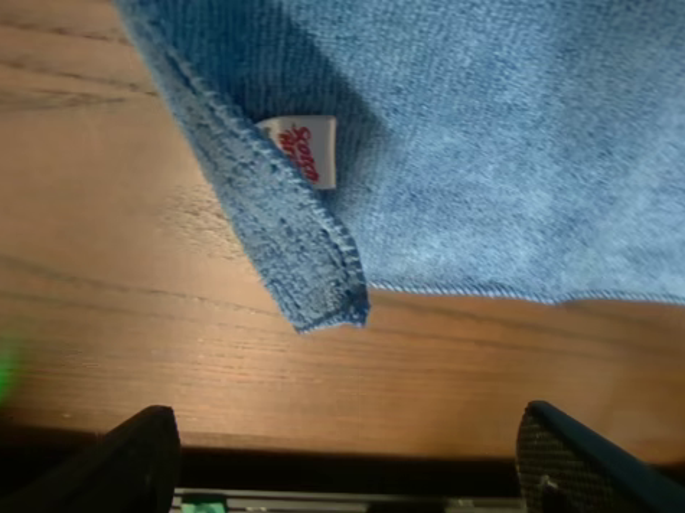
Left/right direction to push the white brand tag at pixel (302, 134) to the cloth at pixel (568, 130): right.
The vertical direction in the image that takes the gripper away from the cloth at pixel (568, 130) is down.
